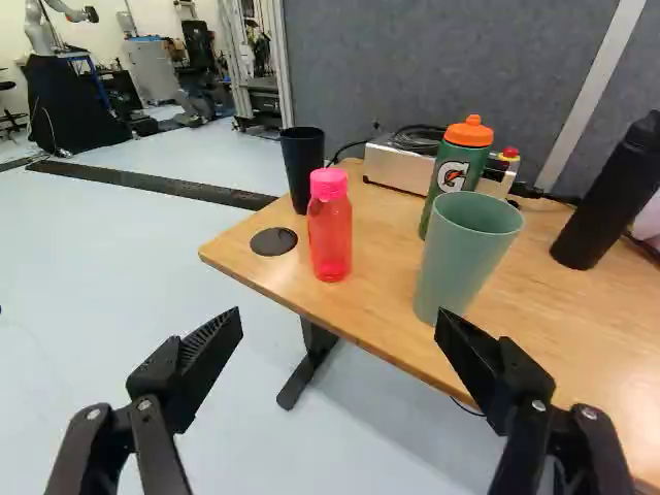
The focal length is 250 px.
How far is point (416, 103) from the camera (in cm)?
68.6
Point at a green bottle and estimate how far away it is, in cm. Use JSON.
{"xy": [466, 143], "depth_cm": 35.6}
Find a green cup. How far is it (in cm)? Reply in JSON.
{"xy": [455, 237], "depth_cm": 24.1}
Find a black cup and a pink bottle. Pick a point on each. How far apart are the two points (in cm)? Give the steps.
Black cup: at (303, 143), depth: about 44.6 cm
Pink bottle: at (328, 210), depth: about 32.2 cm
Offset across the image: about 15.4 cm
Depth offset = 44.6 - 32.2 = 12.4 cm
Distance = sqrt(offset across the image^2 + depth offset^2) = sqrt(15.4^2 + 12.4^2) = 19.8 cm
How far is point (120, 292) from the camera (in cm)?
123.5
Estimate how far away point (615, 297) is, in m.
0.37
